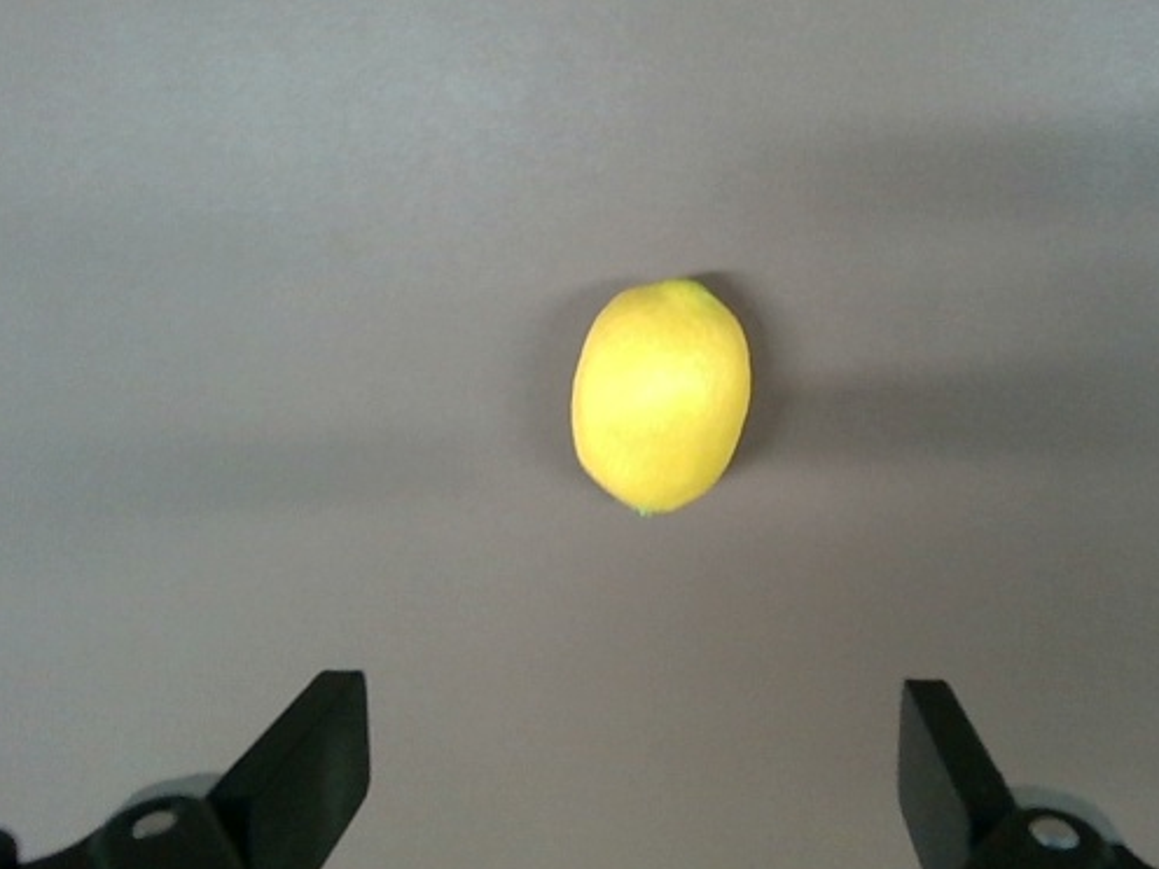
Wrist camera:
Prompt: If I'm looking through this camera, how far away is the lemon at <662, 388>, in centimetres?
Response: 29.7 centimetres

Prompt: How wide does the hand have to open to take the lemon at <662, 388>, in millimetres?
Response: 60 millimetres

